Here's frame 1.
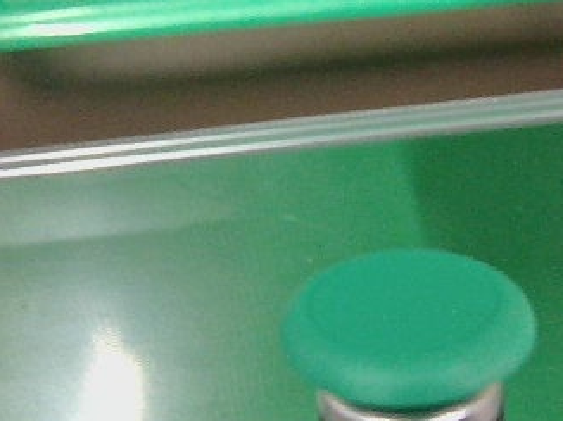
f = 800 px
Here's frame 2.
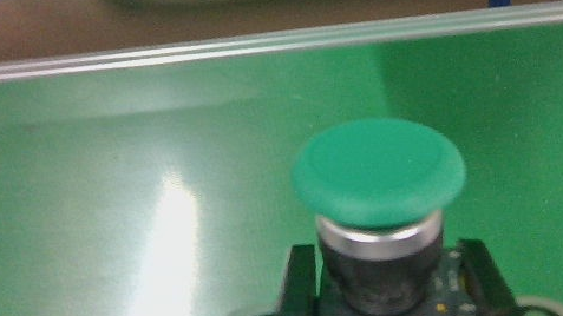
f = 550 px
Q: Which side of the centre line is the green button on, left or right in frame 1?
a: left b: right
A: b: right
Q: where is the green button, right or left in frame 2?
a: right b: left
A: a: right
